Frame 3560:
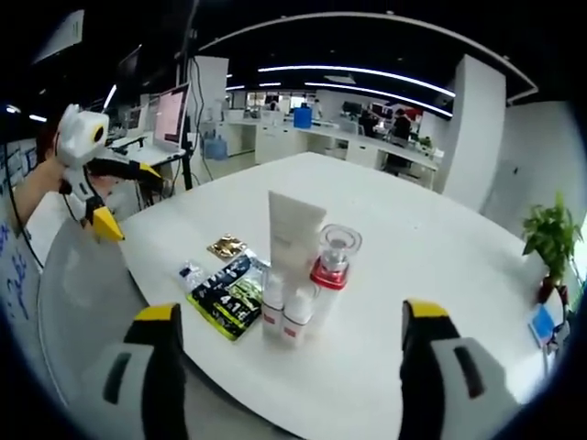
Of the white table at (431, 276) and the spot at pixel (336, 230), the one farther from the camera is the white table at (431, 276).
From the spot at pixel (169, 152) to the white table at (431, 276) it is 857 mm.
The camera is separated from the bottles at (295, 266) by 192 mm.
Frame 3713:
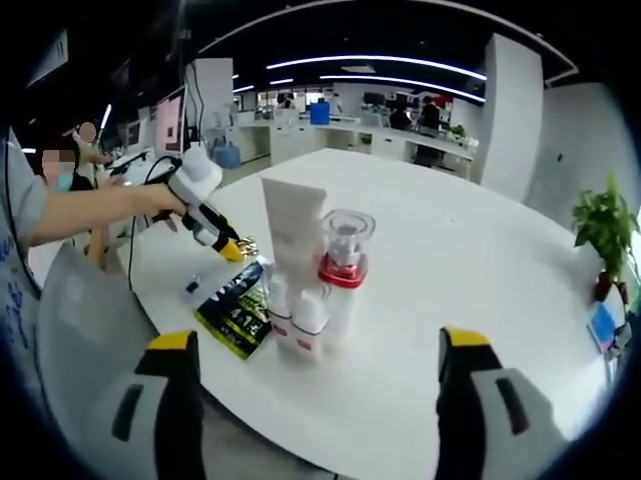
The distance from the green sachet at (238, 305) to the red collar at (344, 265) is 191 mm.
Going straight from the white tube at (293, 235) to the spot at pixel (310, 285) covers 43 mm.
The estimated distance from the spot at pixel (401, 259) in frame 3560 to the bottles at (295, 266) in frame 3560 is 317 mm.
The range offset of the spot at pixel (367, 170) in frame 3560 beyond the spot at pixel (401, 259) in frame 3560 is 600 mm.
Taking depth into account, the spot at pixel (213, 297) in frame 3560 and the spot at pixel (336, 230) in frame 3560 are 223 mm apart.
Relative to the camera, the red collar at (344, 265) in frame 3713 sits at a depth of 160 mm.
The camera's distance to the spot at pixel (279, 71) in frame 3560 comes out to 4438 mm.
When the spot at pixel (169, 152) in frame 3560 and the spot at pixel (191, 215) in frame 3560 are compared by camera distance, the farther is the spot at pixel (169, 152) in frame 3560.
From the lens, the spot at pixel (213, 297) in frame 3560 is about 271 mm away.
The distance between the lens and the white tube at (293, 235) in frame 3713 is 171 mm.
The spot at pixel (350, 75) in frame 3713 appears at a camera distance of 4124 mm.
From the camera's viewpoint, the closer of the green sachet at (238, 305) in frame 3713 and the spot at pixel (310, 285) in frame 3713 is the spot at pixel (310, 285) in frame 3713.
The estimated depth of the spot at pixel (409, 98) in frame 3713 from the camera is 3453 mm.
